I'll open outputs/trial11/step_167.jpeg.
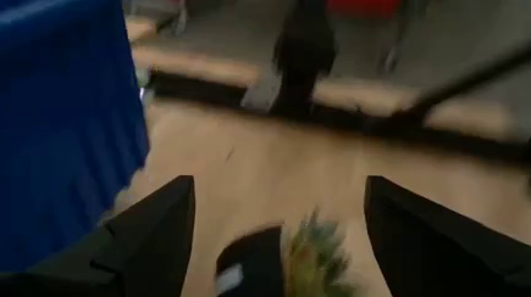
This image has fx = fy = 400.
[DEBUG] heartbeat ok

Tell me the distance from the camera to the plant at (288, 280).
approximately 0.299 m
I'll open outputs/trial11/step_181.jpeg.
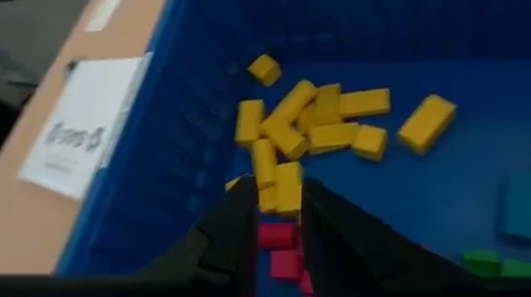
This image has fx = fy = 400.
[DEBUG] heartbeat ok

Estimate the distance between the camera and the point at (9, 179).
approximately 0.834 m
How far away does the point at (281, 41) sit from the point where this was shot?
approximately 0.538 m
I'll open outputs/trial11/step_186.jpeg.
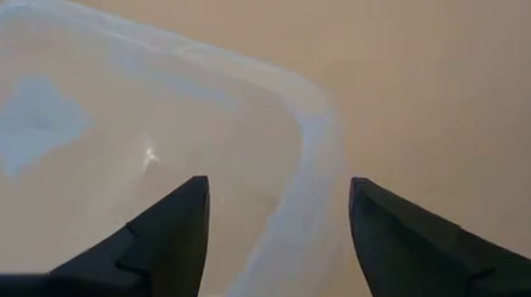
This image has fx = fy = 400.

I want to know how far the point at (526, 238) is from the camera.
approximately 0.218 m
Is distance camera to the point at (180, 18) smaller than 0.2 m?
no
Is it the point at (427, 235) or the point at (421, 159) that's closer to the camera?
the point at (427, 235)
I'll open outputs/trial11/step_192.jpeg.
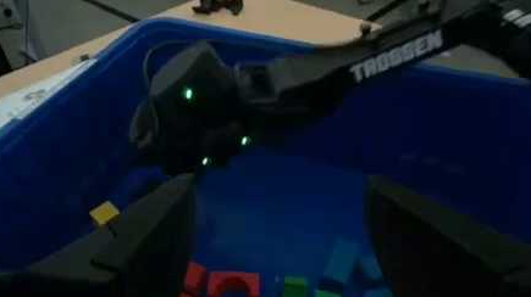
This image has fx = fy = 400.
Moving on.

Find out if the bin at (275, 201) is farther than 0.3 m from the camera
yes
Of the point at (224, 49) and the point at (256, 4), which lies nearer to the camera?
the point at (224, 49)
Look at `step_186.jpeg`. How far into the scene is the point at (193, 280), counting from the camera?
approximately 0.087 m
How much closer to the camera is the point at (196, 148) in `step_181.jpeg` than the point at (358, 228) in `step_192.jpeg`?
0.081 m
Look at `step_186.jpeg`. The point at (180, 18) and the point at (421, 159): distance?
approximately 0.268 m
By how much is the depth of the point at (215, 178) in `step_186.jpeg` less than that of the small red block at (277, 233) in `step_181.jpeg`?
0.172 m
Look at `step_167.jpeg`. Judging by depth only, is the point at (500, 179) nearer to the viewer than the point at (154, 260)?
no
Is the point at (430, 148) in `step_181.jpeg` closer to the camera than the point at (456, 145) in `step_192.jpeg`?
yes
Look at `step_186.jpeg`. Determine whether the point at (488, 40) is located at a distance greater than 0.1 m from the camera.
yes
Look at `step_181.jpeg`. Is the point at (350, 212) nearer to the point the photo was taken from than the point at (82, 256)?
yes
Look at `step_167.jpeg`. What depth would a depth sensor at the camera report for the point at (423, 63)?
approximately 2.818 m
